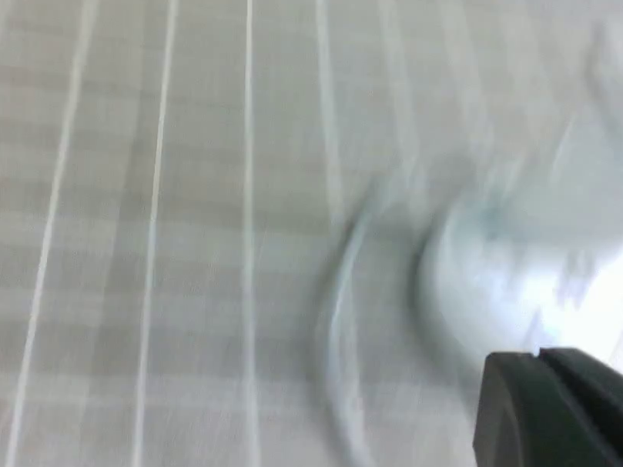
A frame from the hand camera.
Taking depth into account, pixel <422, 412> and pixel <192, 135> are 19.2 centimeters apart.
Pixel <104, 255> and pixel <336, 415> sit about 13.3 centimeters from each other.
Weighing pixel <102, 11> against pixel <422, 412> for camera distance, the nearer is pixel <422, 412>.
